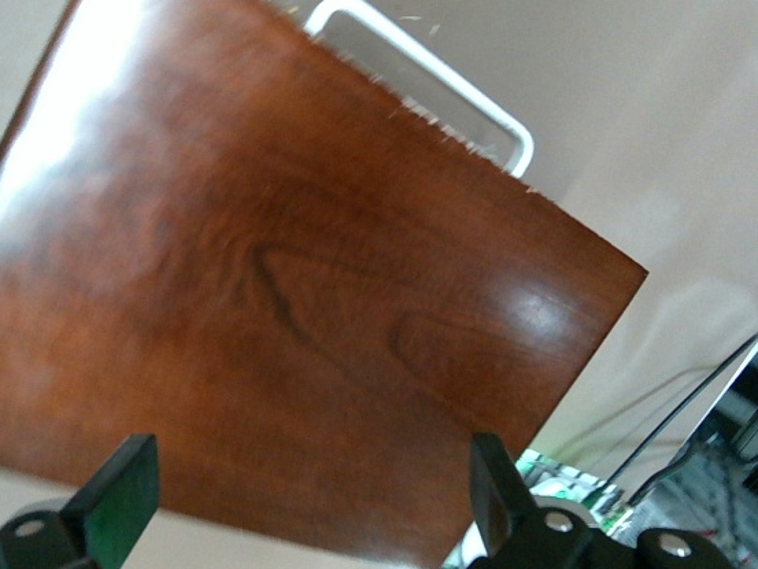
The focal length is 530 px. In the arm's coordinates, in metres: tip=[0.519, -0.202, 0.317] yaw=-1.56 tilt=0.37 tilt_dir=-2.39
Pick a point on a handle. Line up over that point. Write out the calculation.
Handle: pixel (346, 3)
Where the gripper would land: (270, 294)
Gap right in the image: about 0.097 m
Gap up in the image: about 0.151 m
Image right, in the arm's axes = (cos(yaw), sin(yaw)) = (cos(-1.56), sin(-1.56)) = (0.011, -1.000)
Image up, in the arm's axes = (-sin(yaw), cos(yaw)) = (1.000, 0.011)
Move = gap right * image right + gap up * image up = 0.097 * (0.011, -1.000) + 0.151 * (1.000, 0.011) = (0.152, -0.095) m
Goal = tip + move = (0.519, -0.202) + (0.152, -0.095) = (0.671, -0.297) m
Distance to move = sqrt(0.152^2 + (-0.095)^2) = 0.179 m
Lined up before moving (within 0.02 m)? 0.179 >= 0.02, so no
